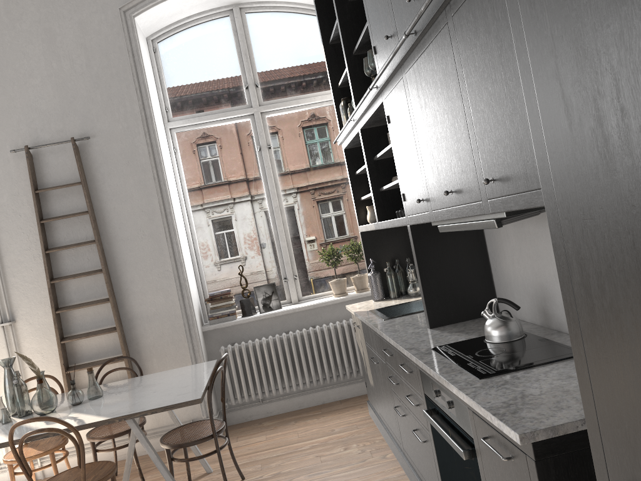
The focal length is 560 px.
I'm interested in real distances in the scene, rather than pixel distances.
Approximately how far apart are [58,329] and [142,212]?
1.20 m

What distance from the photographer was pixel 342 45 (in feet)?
12.5

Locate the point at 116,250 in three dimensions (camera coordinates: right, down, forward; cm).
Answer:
(-176, 5, 481)

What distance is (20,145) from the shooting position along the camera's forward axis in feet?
15.5

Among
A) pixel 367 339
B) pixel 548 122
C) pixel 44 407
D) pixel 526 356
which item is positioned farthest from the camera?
pixel 367 339

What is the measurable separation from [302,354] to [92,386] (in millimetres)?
1891

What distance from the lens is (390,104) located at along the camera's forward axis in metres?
2.93

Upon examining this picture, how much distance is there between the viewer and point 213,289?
5392 millimetres

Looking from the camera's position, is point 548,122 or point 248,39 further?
point 248,39

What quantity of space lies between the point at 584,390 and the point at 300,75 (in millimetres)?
4807

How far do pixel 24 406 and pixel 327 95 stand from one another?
370 centimetres

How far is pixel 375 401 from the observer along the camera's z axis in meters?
4.30

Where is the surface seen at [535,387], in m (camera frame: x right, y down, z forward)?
(0.70, 0.46, 1.81)

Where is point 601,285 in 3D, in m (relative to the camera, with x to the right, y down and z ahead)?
(0.52, 0.07, 1.02)

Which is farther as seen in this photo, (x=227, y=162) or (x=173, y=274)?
(x=227, y=162)

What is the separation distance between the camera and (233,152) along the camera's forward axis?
5.41m

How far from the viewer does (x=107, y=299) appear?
475 cm

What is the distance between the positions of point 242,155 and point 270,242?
890 mm

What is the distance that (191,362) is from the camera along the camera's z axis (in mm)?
4823

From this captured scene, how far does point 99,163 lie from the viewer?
479 cm

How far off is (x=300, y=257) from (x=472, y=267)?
2.62m

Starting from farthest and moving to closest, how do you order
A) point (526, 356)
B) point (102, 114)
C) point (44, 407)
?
point (102, 114) > point (44, 407) > point (526, 356)
